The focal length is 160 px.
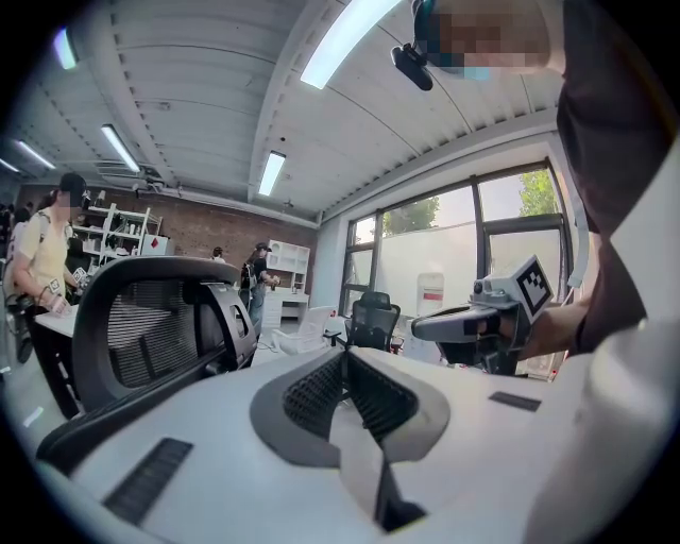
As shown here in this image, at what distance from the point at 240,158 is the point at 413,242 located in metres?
3.114

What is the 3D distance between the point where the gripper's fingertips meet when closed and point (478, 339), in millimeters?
161

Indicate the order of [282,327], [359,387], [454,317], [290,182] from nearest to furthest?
[359,387], [454,317], [290,182], [282,327]

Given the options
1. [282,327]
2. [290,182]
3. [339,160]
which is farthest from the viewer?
[282,327]

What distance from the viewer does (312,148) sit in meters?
1.919

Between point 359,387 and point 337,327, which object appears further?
point 337,327

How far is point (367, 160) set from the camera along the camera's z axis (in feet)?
6.960

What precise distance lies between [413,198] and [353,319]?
2114 mm

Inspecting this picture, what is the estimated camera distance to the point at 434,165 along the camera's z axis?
169.8cm

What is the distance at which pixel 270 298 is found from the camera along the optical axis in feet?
10.889

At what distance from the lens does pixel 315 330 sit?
1598mm

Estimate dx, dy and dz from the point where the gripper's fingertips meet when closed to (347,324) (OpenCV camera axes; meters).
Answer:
(0.051, 0.597, 1.722)

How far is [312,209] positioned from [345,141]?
93.64 inches

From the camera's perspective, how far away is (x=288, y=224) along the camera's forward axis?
3895mm

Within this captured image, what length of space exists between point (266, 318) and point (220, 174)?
120.90 inches

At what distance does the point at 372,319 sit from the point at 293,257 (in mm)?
2827

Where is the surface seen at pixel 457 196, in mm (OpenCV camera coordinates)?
(1552, -1001, 1795)

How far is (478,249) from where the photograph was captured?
1.497 metres

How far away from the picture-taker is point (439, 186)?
1966 millimetres

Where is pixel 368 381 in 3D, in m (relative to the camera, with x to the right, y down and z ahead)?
(0.014, 0.064, 0.080)

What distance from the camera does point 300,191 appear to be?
3134 mm

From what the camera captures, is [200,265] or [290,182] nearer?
[200,265]

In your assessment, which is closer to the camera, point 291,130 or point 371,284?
point 291,130

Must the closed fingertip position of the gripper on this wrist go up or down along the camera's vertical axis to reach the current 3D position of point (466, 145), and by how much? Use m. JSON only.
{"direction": "up", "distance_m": 1.474}

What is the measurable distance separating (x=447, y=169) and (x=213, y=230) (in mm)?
4428

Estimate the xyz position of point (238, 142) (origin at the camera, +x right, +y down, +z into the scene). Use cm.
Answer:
(-149.9, -182.3, 170.0)

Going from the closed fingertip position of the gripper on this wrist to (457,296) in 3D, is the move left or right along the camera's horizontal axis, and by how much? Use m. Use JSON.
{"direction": "right", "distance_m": 1.409}
